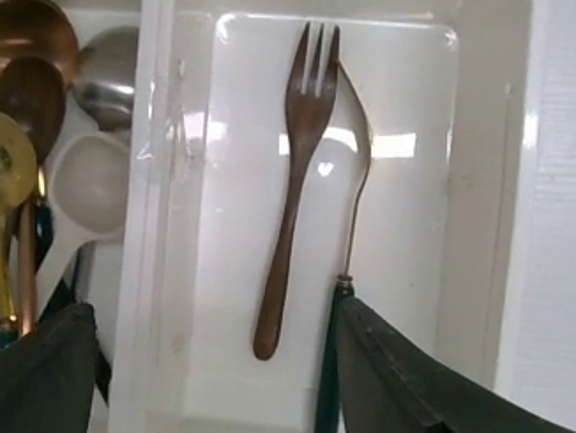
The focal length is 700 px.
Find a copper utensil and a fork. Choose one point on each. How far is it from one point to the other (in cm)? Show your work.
Copper utensil: pixel (22, 25), depth ≈ 32.4 cm
Fork: pixel (310, 98), depth ≈ 34.3 cm
Gap across the image ≈ 13.9 cm
Depth gap = 34.3 - 32.4 = 1.9 cm
Straight-line distance = √(gap across the image² + depth gap²) = √(13.9² + 1.9²) = 14.0 cm
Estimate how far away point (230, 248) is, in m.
0.35
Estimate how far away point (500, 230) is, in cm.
26.8
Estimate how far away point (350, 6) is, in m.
0.33
